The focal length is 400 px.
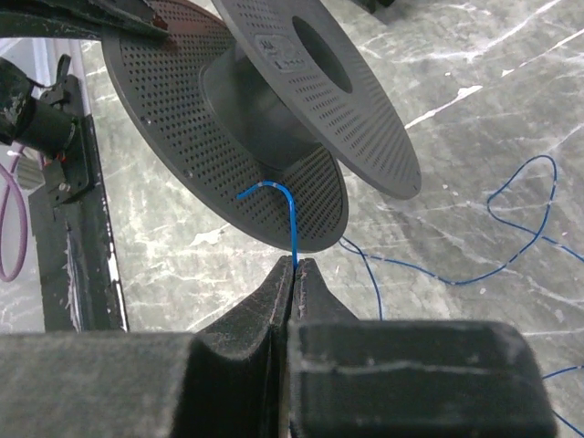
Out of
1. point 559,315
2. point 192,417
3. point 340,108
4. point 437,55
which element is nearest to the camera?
point 192,417

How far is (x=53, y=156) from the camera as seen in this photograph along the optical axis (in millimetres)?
550

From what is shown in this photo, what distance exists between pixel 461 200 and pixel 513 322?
0.105 meters

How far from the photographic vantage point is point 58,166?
0.548m

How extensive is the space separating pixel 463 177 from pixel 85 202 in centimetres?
45.3

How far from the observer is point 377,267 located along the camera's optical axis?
34.7cm

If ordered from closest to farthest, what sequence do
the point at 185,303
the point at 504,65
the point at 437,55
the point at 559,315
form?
the point at 559,315 < the point at 504,65 < the point at 437,55 < the point at 185,303

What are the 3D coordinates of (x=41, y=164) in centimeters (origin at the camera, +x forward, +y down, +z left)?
(57.2, -7.6, 35.1)

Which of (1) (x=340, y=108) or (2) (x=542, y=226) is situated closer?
(1) (x=340, y=108)

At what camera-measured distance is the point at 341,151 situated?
165 mm

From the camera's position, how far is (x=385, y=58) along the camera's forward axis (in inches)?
15.53

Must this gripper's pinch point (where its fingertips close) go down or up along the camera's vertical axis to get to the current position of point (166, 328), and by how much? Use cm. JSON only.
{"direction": "down", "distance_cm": 9.8}

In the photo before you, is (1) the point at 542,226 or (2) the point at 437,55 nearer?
(1) the point at 542,226

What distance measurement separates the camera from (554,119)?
1.032ft

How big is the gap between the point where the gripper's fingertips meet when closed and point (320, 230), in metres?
0.089

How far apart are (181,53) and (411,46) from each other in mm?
251

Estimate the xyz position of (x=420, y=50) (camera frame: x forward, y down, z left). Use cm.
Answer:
(38.0, -16.5, -12.6)

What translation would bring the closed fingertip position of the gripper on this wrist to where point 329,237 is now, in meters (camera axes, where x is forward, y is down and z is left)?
(0.088, -0.007, -0.020)

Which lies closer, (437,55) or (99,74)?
(437,55)

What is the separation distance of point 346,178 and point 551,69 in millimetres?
200

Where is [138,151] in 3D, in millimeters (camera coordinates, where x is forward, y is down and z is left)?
(509, -85, 193)

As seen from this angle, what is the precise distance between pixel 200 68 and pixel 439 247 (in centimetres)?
23.1

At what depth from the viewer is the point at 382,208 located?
0.358 metres

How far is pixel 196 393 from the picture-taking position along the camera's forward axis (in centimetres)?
3.6

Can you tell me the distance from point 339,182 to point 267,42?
0.132 meters

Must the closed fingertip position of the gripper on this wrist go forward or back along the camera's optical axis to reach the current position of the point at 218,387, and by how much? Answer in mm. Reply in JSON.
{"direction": "back", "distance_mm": 107}

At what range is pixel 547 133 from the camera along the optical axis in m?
0.314
